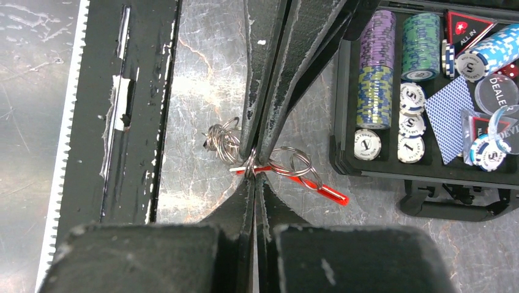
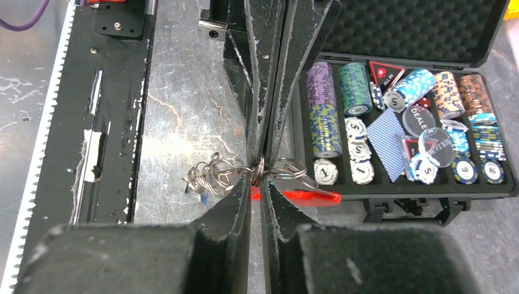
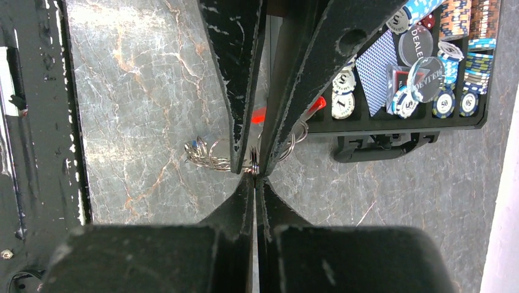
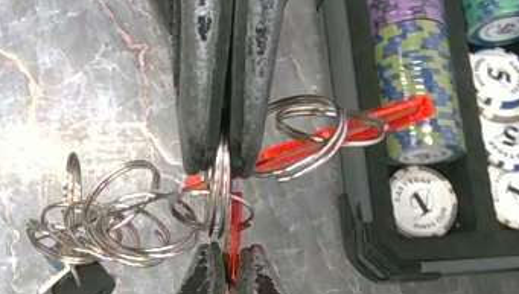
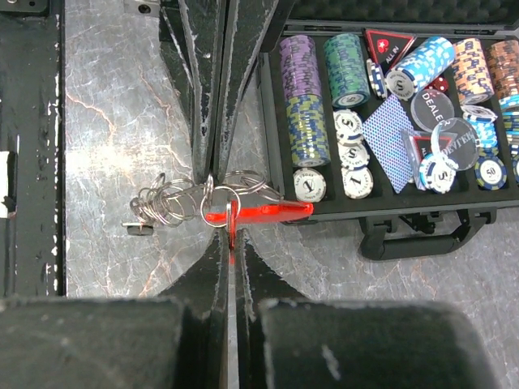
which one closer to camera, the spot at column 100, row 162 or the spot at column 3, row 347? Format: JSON {"answer": "spot at column 3, row 347"}
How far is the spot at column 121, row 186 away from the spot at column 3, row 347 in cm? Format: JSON {"answer_cm": 36}
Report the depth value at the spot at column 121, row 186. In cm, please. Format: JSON {"answer_cm": 37}
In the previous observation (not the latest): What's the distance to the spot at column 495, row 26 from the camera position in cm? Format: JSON {"answer_cm": 35}
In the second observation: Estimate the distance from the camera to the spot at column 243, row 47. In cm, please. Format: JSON {"answer_cm": 15}
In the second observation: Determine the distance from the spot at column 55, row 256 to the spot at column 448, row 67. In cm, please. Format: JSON {"answer_cm": 55}
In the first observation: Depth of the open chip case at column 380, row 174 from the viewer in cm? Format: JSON {"answer_cm": 30}
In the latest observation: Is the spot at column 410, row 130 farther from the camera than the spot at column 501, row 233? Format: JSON {"answer": false}
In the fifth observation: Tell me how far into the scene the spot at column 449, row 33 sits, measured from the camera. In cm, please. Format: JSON {"answer_cm": 43}
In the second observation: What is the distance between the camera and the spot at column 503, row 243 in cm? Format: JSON {"answer_cm": 42}
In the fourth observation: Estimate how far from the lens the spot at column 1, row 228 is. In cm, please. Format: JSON {"answer_cm": 35}
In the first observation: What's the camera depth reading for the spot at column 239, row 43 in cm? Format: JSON {"answer_cm": 36}
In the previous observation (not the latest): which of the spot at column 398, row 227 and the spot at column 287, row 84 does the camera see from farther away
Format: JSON {"answer": "spot at column 287, row 84"}
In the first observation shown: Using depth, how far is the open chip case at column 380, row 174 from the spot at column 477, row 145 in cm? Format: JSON {"answer_cm": 12}
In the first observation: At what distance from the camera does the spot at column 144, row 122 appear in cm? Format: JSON {"answer_cm": 35}
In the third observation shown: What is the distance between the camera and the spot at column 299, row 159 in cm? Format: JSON {"answer_cm": 38}
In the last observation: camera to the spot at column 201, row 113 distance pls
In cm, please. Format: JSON {"answer_cm": 14}
